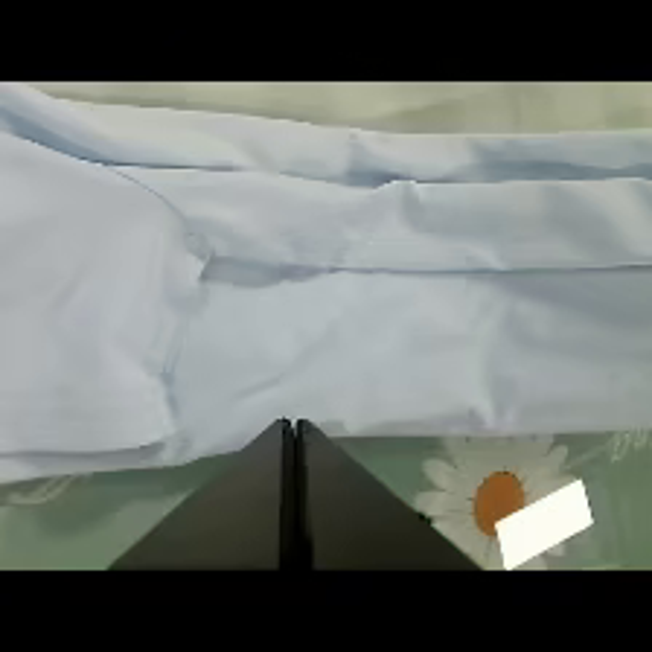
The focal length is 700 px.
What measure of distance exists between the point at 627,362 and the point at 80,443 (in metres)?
0.329

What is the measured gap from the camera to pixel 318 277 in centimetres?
36.6

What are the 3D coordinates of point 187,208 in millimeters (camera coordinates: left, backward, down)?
(55, -333, -62)

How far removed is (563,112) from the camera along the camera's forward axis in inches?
17.43

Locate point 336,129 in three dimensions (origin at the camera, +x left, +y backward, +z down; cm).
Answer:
(-1.7, -37.1, -11.0)

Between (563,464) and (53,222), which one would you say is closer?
(53,222)

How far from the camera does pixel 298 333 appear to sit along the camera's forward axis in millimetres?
357

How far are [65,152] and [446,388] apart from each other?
23.0cm

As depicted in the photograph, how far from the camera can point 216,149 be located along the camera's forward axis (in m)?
0.340

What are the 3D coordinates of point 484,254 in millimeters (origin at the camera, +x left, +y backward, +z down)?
(-103, -397, -47)

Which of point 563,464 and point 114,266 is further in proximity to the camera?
point 563,464

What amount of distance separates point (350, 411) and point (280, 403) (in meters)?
0.039

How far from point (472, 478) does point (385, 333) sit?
103mm

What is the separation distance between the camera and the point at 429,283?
1.280 ft

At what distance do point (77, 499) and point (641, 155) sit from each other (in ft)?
1.207

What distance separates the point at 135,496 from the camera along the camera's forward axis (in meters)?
0.318

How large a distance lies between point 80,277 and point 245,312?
8.1 centimetres

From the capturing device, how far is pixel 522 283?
409 mm

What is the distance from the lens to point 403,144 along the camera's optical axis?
38.5 centimetres

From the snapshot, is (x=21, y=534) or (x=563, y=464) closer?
(x=21, y=534)

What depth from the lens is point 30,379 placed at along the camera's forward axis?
0.301m
